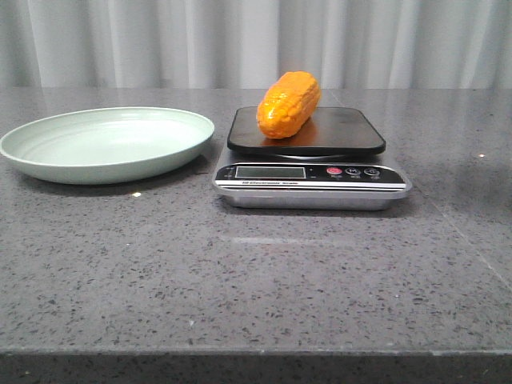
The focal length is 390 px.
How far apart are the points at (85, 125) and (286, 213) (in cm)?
29.5
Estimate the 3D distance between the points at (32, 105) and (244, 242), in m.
0.766
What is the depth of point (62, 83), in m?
0.768
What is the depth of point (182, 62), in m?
0.807
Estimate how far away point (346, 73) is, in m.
0.800
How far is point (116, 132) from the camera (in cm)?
47.1
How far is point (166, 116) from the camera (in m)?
0.476
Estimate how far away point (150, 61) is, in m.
0.773
